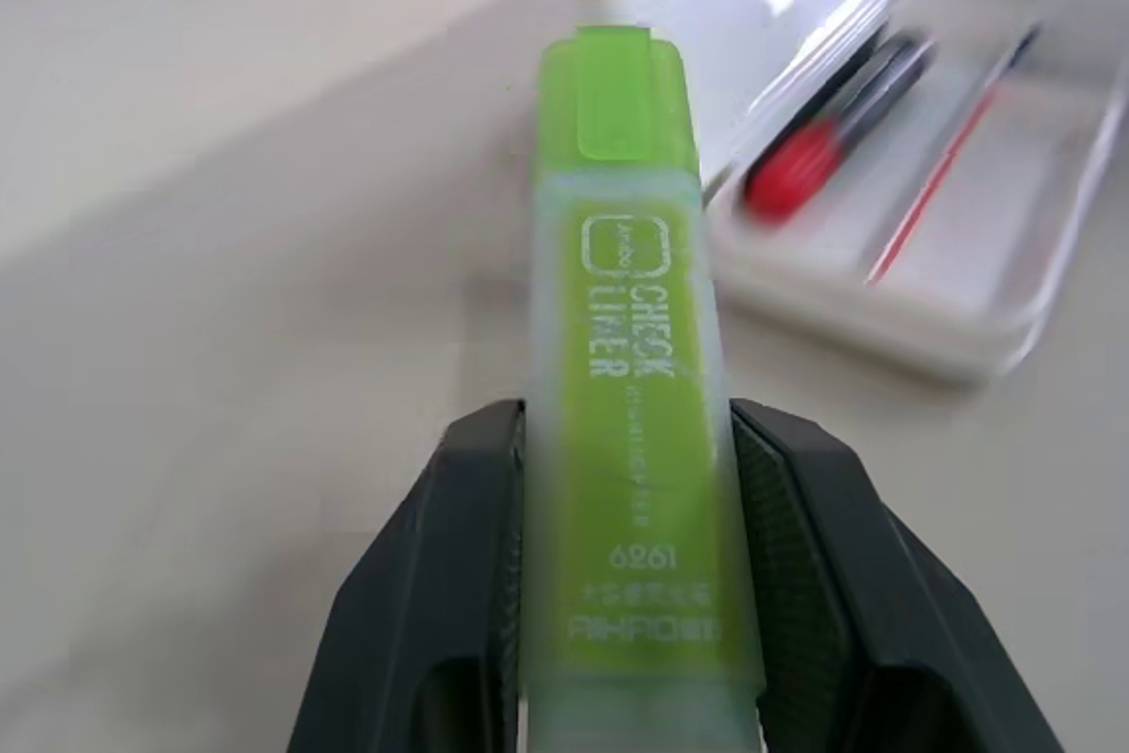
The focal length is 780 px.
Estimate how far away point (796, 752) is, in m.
0.067
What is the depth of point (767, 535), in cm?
7.5
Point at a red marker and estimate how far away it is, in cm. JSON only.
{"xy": [791, 172], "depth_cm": 22.3}
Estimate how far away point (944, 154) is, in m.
0.248
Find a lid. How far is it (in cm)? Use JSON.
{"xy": [609, 83], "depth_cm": 12.3}
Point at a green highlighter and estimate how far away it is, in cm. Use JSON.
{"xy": [641, 655], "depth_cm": 7.3}
